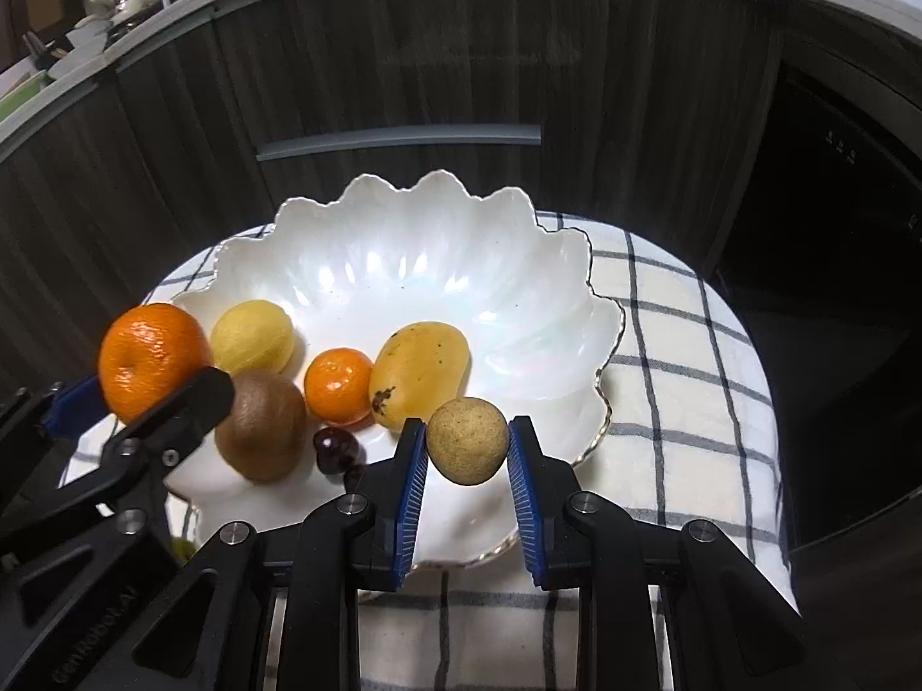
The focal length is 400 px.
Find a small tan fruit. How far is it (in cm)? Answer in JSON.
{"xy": [467, 440], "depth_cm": 10.8}
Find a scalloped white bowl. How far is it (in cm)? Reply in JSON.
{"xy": [409, 243], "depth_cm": 30.4}
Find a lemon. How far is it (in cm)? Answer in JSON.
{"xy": [252, 336], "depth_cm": 22.0}
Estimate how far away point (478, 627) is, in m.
0.157
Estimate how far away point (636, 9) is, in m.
0.421
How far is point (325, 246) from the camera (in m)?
0.301
